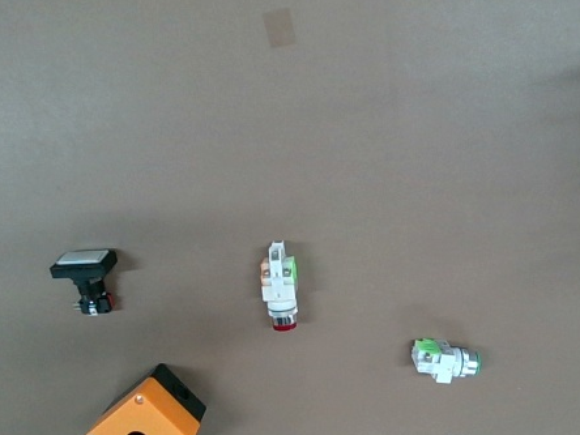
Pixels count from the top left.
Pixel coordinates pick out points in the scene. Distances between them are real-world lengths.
distance between the spot at (571,369) and the spot at (481,362) - 9.7 centimeters
distance camera to the spot at (82,342) - 52.9 centimeters
camera-to-spot at (571,369) distance - 50.0 centimeters
